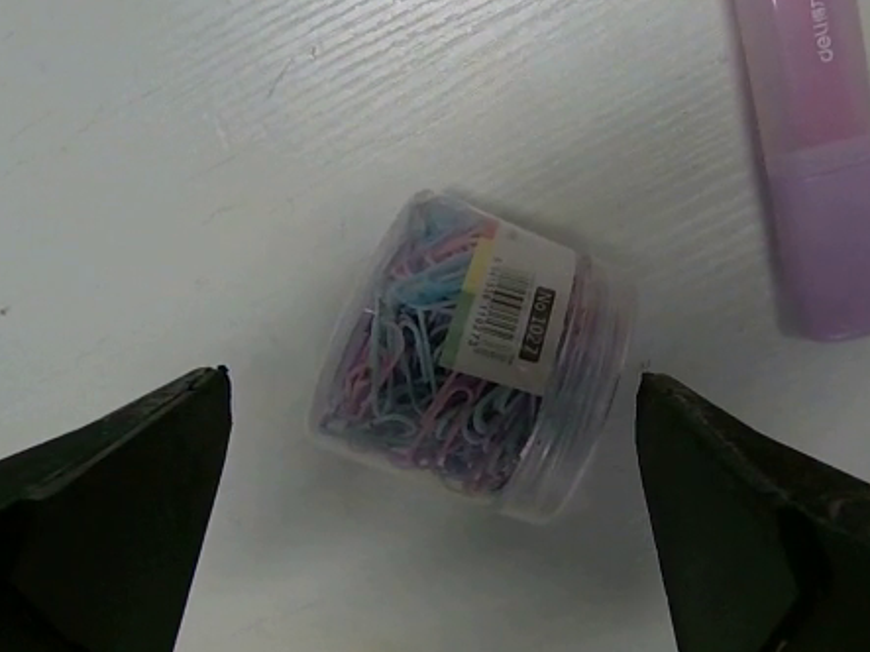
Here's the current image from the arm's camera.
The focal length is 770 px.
Query: Suppose someone pokes the purple highlighter at (806, 83) so it slides left in the picture; does it go away from the centre or toward the centre of the frame?
Result: toward the centre
Query: Which direction, left or right, do you sweep the purple highlighter at (806, 83) to get it farther from the gripper, as the camera sees it?
Result: right
